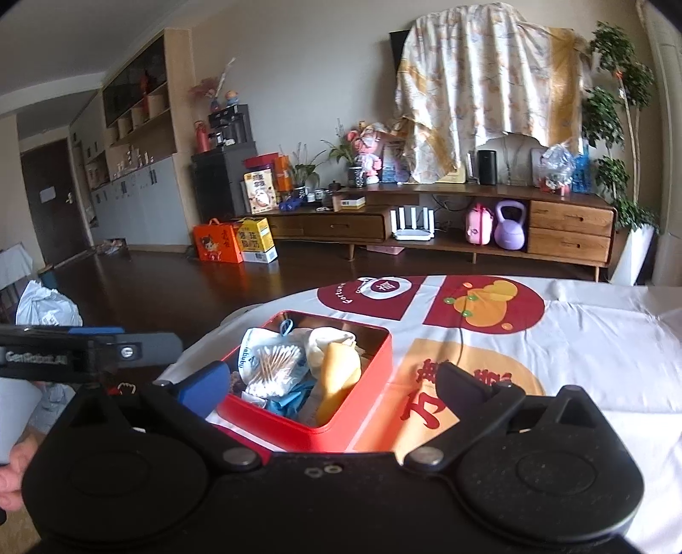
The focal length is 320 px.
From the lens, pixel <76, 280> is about 2.90 m away.
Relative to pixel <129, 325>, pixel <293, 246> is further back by 0.72 m.
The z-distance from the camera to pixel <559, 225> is 1.32 m.
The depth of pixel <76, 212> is 3.87 m.
